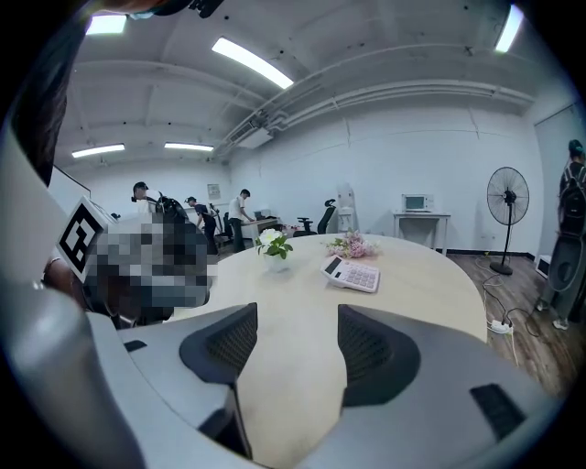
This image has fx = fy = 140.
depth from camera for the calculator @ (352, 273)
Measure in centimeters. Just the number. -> 37.3
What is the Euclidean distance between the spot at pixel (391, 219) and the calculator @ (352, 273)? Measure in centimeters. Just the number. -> 269.4
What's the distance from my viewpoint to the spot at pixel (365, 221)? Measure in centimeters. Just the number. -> 271.0
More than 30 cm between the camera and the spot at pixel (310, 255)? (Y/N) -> Y
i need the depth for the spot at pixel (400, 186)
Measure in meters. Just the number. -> 2.173
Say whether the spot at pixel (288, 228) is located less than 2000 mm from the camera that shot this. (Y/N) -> N
